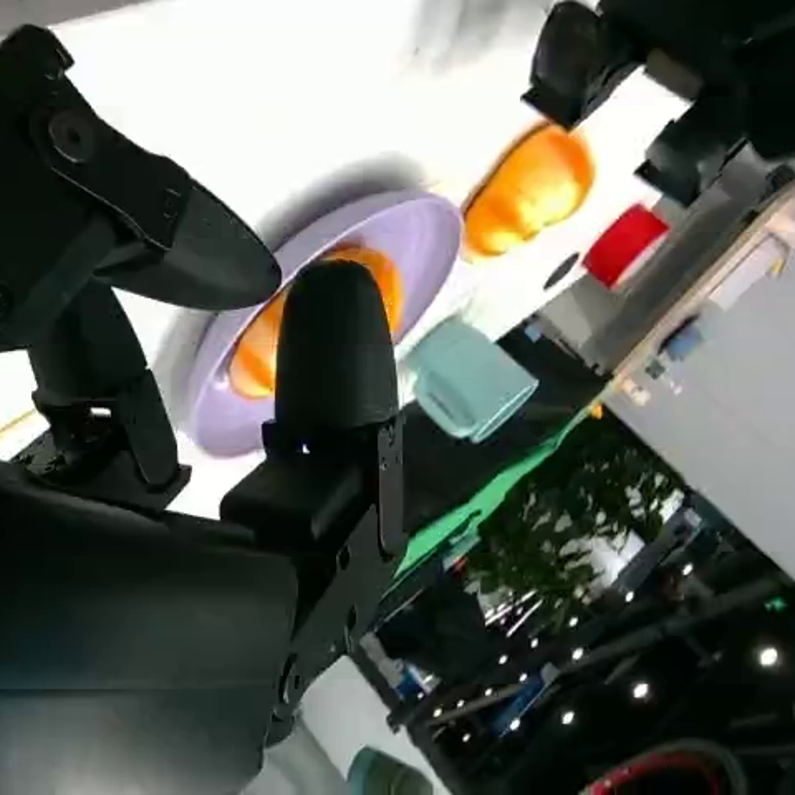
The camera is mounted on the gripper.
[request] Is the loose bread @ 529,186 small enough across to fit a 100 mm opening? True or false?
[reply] True.
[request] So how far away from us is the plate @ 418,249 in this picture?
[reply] 383 mm.
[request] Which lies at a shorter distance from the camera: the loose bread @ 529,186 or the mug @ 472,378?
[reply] The loose bread.
